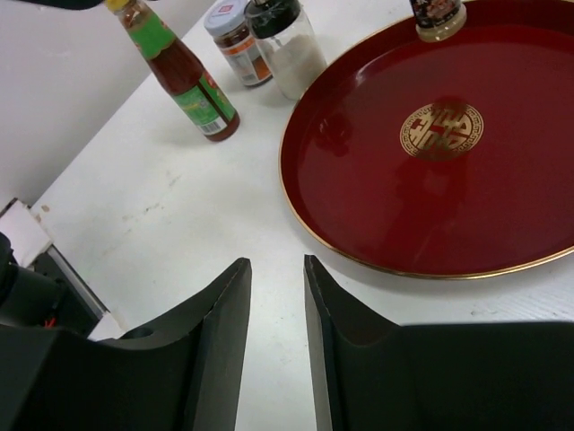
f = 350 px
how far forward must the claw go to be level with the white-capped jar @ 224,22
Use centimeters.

Around 36.0 cm forward.

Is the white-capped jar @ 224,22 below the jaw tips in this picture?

No.

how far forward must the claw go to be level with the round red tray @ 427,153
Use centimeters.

Around 16.3 cm forward.

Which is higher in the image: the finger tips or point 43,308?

In the image, the finger tips appear higher than point 43,308.

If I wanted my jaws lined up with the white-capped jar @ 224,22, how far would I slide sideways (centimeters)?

6.8 cm to the left, more or less.

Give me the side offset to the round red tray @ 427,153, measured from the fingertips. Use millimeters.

Best guess: 129 mm to the right.

